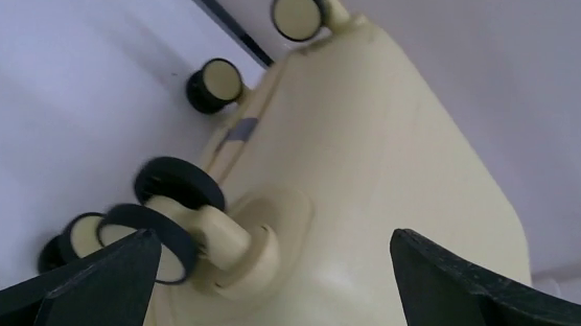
Someone named the side of the black-and-yellow wheel at pixel column 177, row 202 that the shell at pixel column 370, row 207 is on and got it wrong. Which side did they name, right or left? Answer: left
Which vertical edge of the frame is not the closest one to the black-and-yellow wheel at pixel column 177, row 202, left or right? Answer: right
Is the shell at pixel column 370, row 207 in the direction the gripper goes when it moves right in the camera image? Answer: yes
